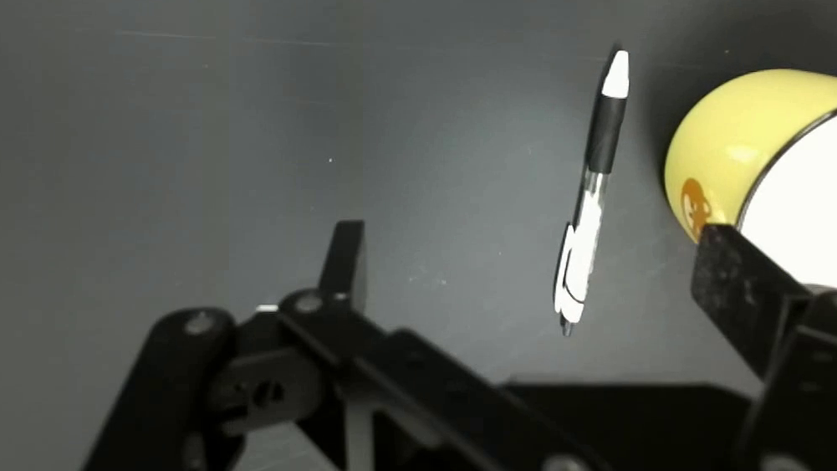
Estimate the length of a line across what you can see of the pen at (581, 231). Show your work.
Actual size ≈ 13.8 cm
Endpoints: (562, 331), (617, 51)
Size in pixels = sqrt((617 - 562)^2 + (331 - 51)^2) = 285 px
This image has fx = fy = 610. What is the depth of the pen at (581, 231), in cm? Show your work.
Distance = focal length * actual size / size in pixels = 610 * 13.8 / 285 = 29.5 cm
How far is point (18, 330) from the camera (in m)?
0.322
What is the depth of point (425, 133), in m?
0.282
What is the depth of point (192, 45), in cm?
27.3
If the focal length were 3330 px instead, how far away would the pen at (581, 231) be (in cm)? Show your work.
Distance = focal length * actual size / size in pixels = 3330 * 13.8 / 285 = 161.2 cm
